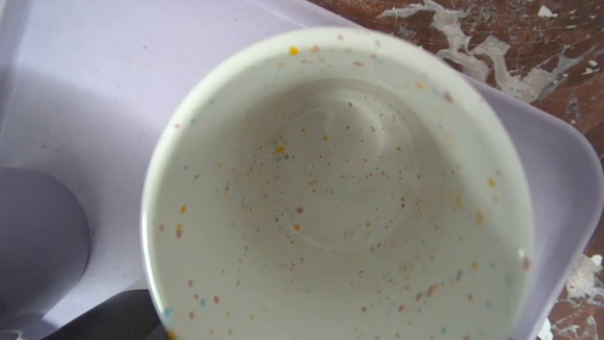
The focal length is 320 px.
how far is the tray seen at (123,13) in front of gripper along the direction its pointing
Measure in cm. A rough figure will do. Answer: 12 cm or so.
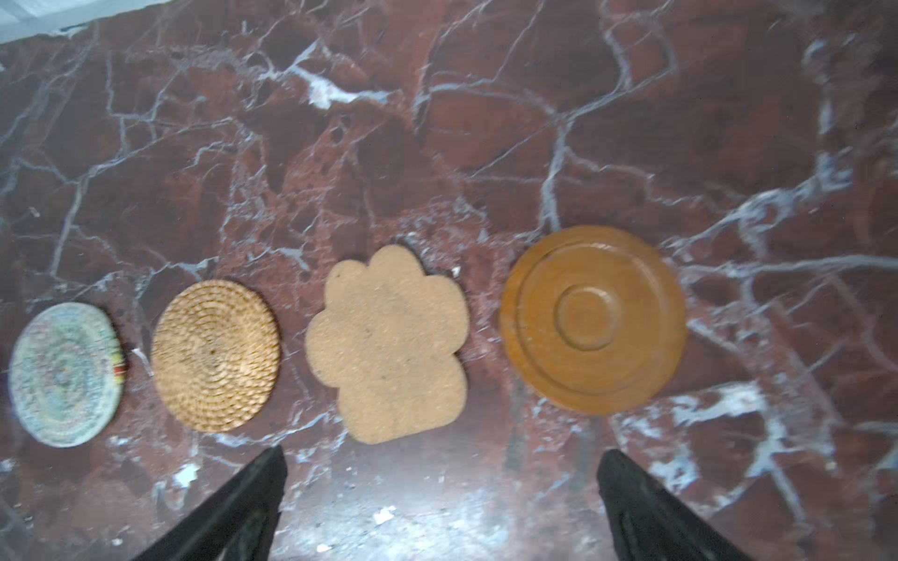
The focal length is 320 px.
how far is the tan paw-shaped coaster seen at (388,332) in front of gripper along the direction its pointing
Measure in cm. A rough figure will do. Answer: 12 cm or so.
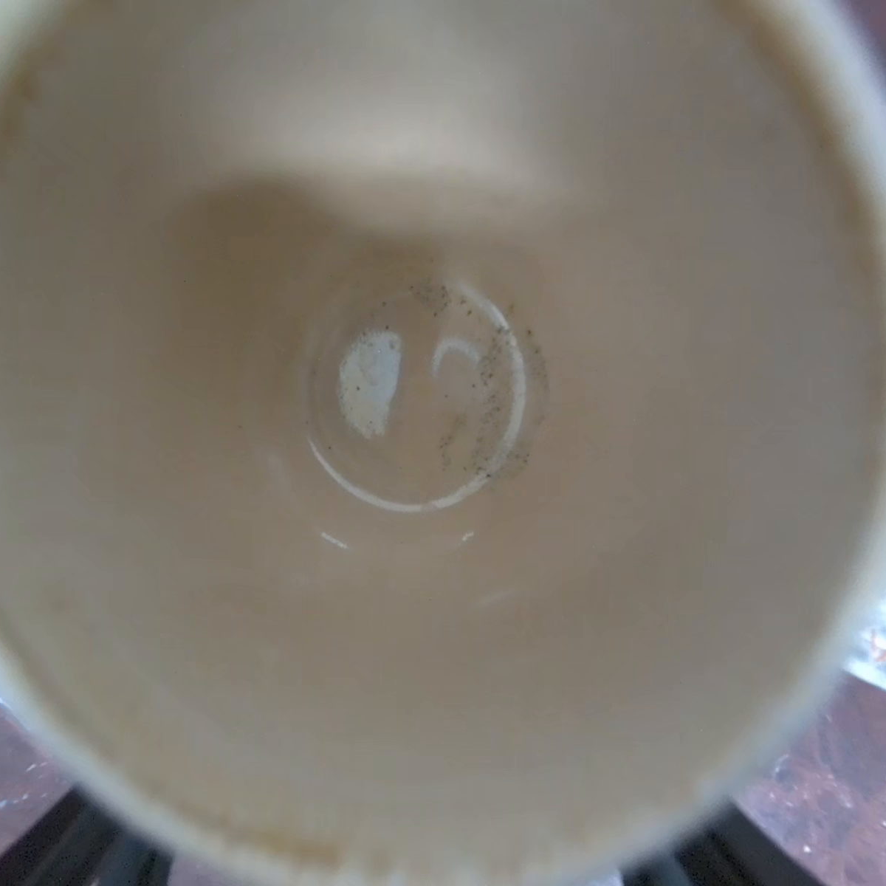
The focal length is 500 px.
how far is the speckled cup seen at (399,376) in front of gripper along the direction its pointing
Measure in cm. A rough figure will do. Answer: 5 cm or so.
